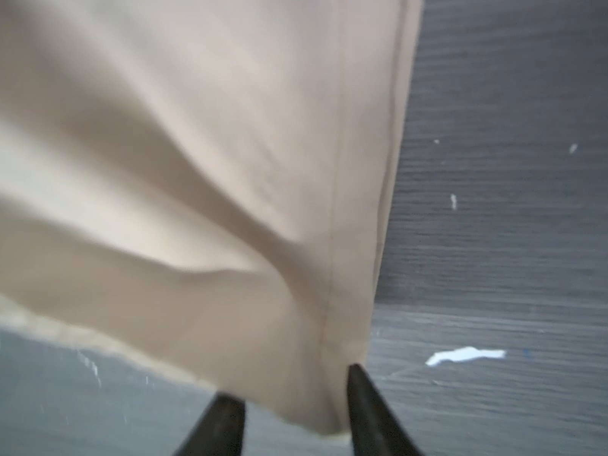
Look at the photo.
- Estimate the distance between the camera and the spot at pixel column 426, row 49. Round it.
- 9cm
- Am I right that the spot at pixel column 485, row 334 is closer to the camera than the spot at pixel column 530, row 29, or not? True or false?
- false
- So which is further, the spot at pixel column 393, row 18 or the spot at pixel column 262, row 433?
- the spot at pixel column 262, row 433
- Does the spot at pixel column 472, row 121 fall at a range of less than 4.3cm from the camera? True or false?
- false
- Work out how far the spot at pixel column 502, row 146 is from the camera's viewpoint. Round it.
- 10cm
